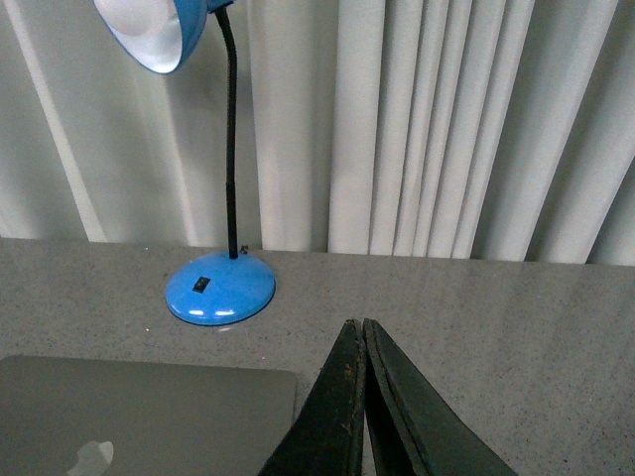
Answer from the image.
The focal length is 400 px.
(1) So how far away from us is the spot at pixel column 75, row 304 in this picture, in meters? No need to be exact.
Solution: About 0.50 meters from the camera.
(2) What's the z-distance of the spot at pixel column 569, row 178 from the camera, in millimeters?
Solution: Roughly 547 millimeters.
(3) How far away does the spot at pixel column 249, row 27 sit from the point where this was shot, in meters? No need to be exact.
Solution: Somewhere near 0.45 meters.
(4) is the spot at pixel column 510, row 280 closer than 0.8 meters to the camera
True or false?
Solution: True
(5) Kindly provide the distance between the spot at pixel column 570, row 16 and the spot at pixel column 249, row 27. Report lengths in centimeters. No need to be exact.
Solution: Looks like 35 centimeters.
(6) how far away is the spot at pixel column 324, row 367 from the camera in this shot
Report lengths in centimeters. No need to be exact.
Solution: The depth is 8 centimeters.
